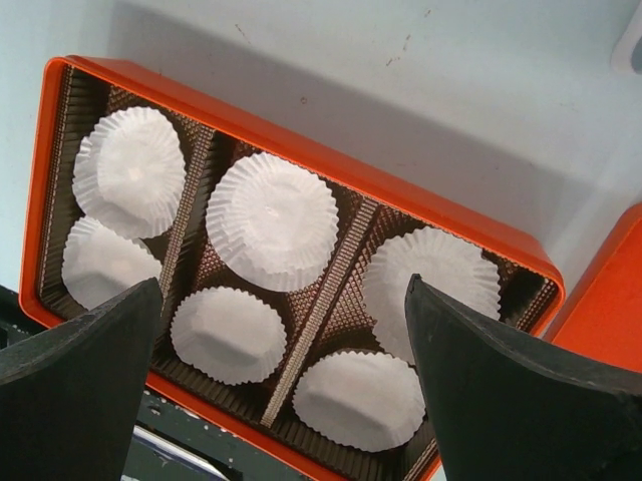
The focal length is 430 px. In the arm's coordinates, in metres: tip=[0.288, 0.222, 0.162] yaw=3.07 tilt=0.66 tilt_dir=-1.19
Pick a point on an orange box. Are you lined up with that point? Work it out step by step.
Orange box: at (112, 77)
Spot straight below the gripper: (349, 209)
Gap right in the picture ≈ -0.137 m
Gap up in the picture ≈ 0.075 m
Picture right, in the arm's axes = (cos(yaw), sin(yaw)) = (cos(3.07), sin(3.07)) = (-0.997, 0.072)
Picture up, in the arm's axes = (-sin(yaw), cos(yaw)) = (-0.072, -0.997)
Move = gap right · picture right + gap up · picture up = -0.137 · (-0.997, 0.072) + 0.075 · (-0.072, -0.997) = (0.131, -0.085) m
New position = tip + move = (0.288, 0.222) + (0.131, -0.085) = (0.419, 0.137) m
Length of the move = √(0.131² + (-0.085)²) = 0.156 m
Lined up (within 0.02 m)? 0.156 ≥ 0.02, so no
